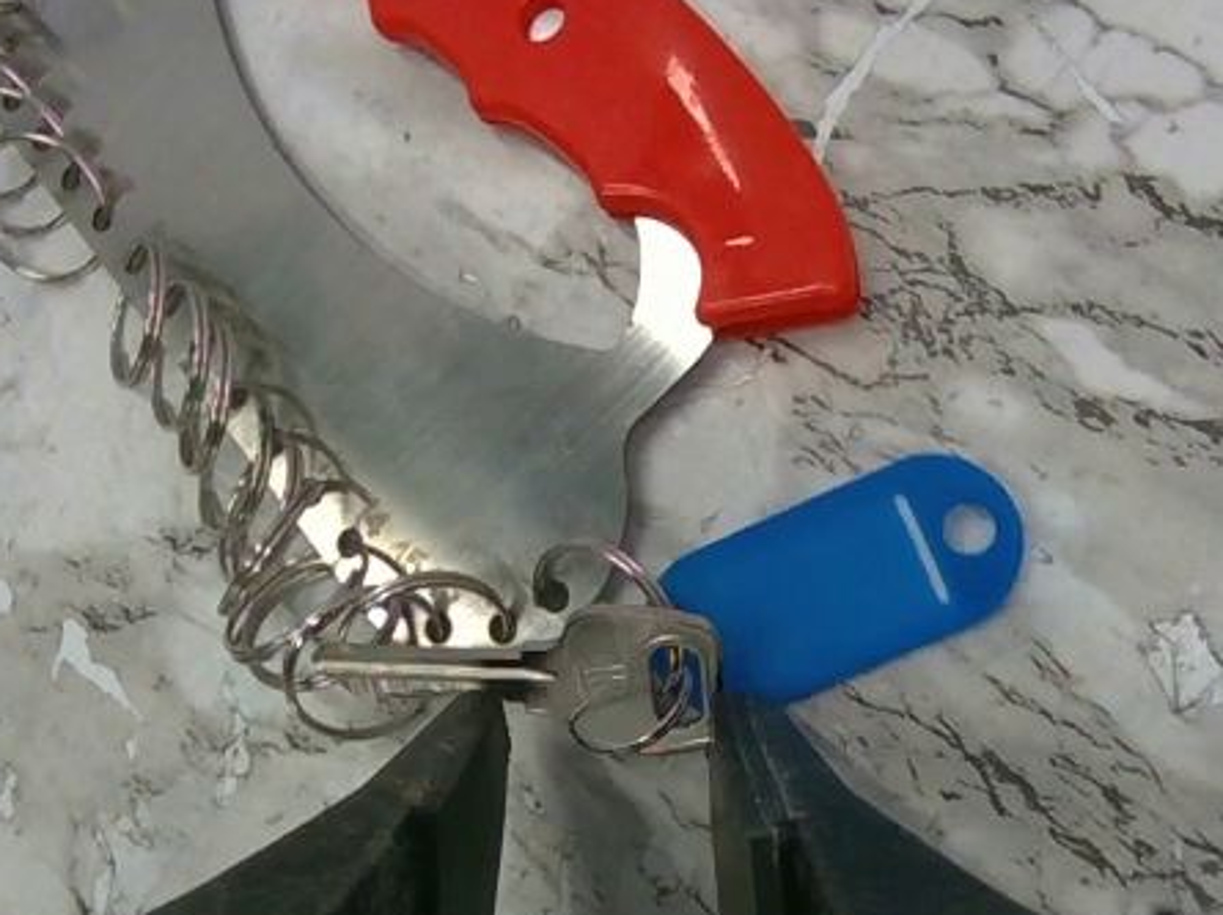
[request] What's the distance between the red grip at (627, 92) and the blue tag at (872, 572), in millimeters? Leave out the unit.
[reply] 72
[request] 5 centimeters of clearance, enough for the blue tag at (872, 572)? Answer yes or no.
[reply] Yes.
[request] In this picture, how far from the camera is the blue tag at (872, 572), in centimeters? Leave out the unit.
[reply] 14.6
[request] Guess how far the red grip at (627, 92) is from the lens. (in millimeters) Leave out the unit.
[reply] 158
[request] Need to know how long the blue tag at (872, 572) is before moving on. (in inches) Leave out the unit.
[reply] 1.5
